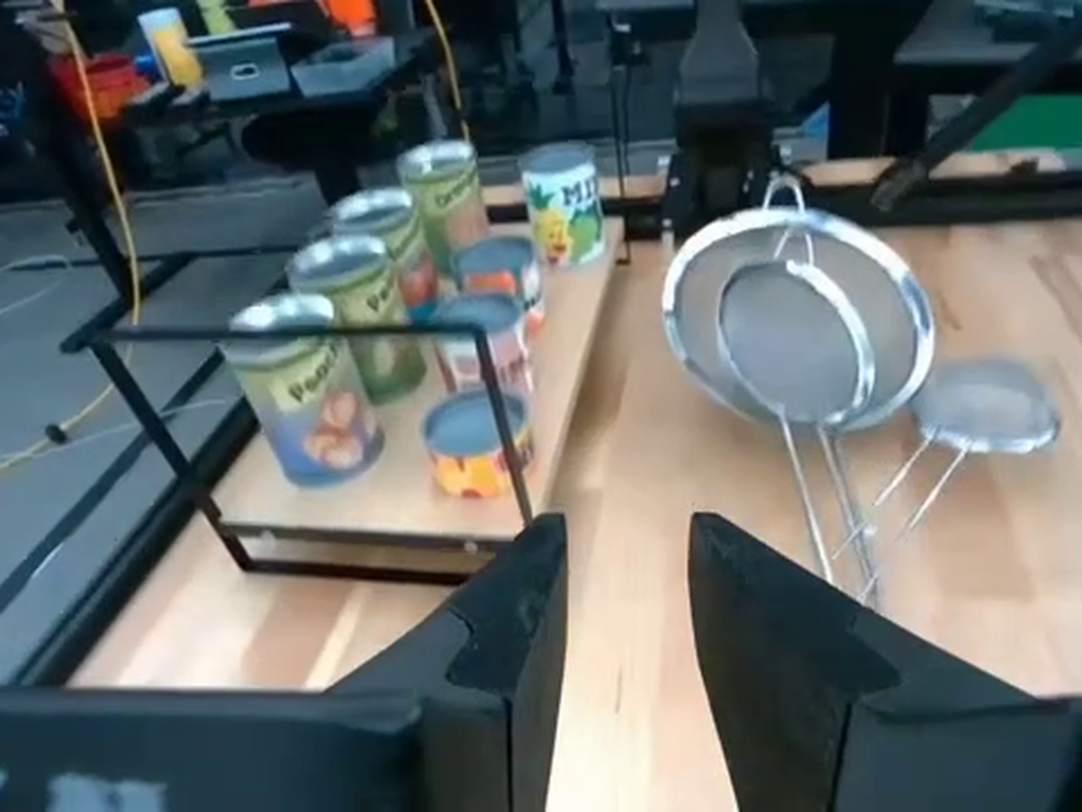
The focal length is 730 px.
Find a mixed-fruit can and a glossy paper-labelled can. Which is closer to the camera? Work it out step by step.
Mixed-fruit can: pixel (557, 172), depth ≈ 58.9 cm
Glossy paper-labelled can: pixel (296, 373), depth ≈ 40.4 cm
Comparison: 40.4 < 58.9
Closer: glossy paper-labelled can
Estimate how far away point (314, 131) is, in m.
2.046
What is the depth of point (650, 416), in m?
0.531
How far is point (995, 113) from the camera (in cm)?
61.4
